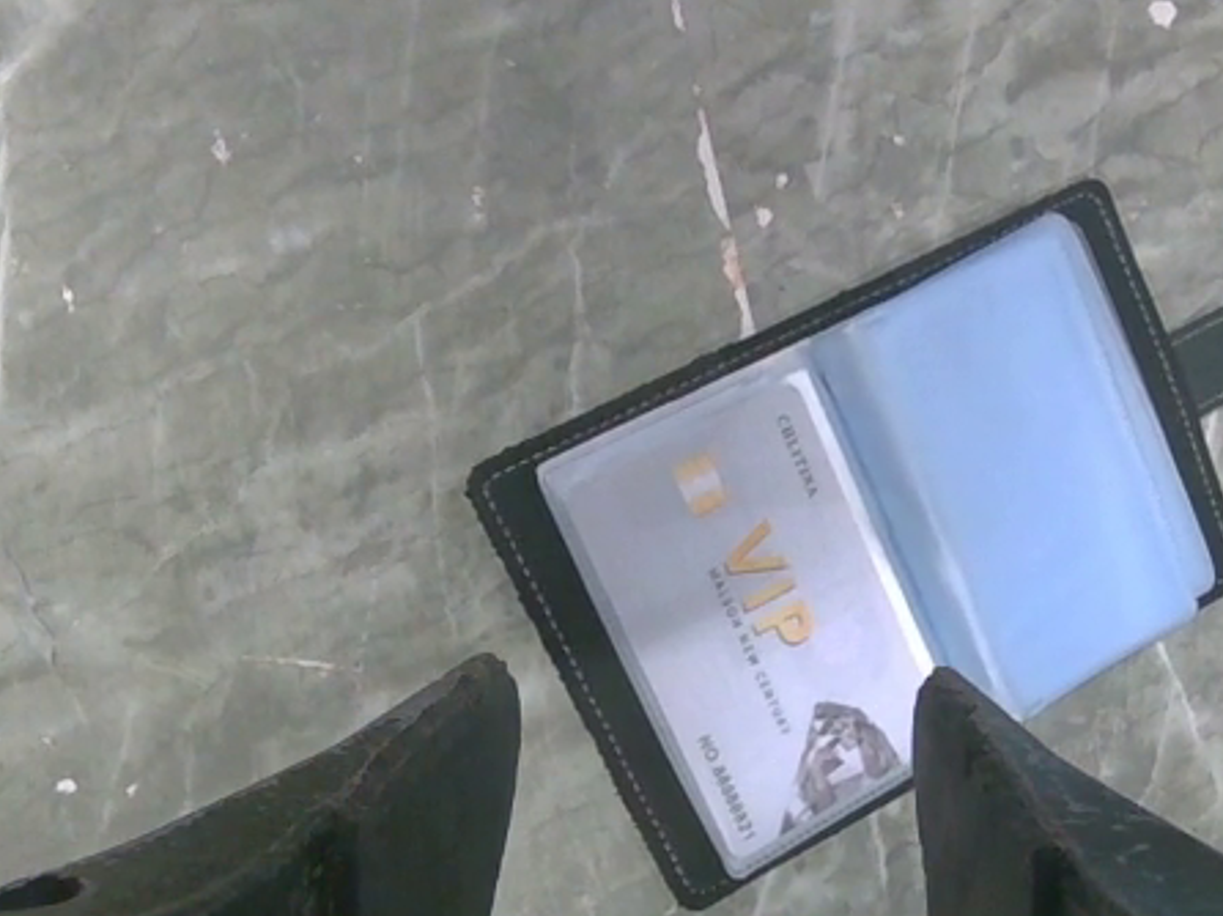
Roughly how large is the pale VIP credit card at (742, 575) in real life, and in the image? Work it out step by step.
Physical size ≈ 9.4 cm
Edges: (665, 409), (851, 809)
Apparent size = √((851 − 665)² + (809 − 409)²) = 441 px
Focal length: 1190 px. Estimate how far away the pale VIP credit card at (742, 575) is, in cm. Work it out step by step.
Depth = focal length × physical size / apparent size = 1190 × 9.4 / 441 = 25.4 cm
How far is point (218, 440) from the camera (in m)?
0.22
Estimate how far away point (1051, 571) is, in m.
0.26
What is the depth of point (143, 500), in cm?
21.8
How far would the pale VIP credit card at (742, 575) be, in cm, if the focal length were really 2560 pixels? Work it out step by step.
Depth = focal length × physical size / apparent size = 2560 × 9.4 / 441 = 54.6 cm
